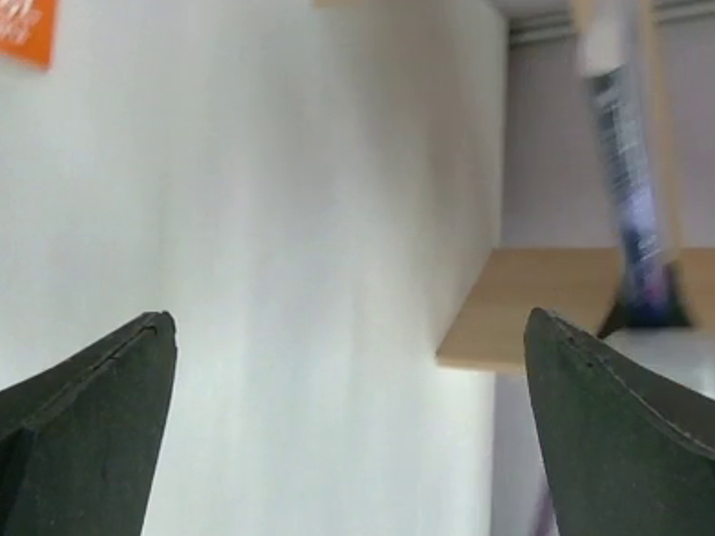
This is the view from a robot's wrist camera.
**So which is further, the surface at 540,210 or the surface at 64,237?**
surface at 540,210

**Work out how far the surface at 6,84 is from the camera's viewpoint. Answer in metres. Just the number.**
0.347

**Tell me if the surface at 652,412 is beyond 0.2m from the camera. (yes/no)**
No.

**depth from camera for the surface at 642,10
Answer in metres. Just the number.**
0.574

